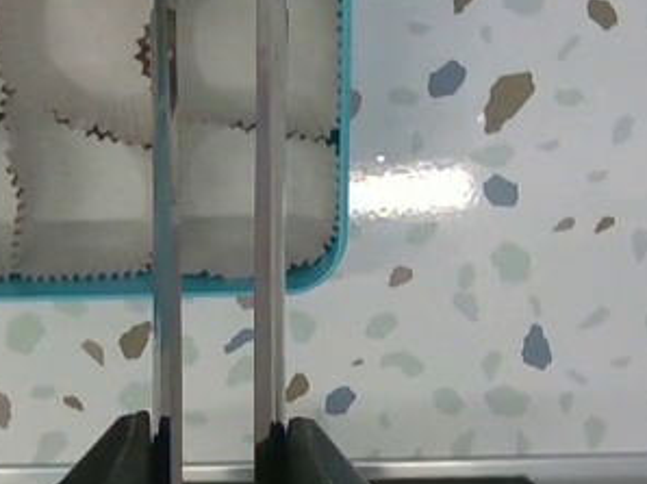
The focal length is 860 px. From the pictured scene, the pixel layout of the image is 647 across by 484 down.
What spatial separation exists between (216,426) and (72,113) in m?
0.15

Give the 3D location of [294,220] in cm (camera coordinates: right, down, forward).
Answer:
(-1.2, -0.8, 35.0)

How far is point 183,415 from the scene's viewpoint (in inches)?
15.10

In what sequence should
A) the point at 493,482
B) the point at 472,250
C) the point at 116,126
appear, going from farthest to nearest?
the point at 493,482 → the point at 472,250 → the point at 116,126

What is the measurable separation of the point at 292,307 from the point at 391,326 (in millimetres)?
45

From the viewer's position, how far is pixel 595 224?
371mm

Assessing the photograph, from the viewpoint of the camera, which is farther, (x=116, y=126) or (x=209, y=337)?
(x=209, y=337)

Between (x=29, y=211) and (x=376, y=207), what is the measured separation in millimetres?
142

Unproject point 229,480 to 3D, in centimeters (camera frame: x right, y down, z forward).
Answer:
(-4.5, 11.3, 39.3)

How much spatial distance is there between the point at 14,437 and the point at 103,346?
6.5 cm

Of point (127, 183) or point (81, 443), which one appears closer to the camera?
point (127, 183)

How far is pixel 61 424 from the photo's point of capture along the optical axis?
1.248ft

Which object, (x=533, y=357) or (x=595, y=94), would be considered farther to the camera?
(x=533, y=357)

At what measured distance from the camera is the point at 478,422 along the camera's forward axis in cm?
39.4

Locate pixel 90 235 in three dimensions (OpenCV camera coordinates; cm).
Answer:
(-9.7, -0.3, 34.8)

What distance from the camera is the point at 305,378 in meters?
0.38

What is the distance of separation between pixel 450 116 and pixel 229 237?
10.1cm

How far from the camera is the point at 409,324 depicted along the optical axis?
0.38 metres

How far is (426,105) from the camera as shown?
352mm

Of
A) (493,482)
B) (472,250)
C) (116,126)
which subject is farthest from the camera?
(493,482)

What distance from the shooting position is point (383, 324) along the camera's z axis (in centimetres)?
37.7

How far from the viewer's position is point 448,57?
1.139ft

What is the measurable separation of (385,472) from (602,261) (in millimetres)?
134
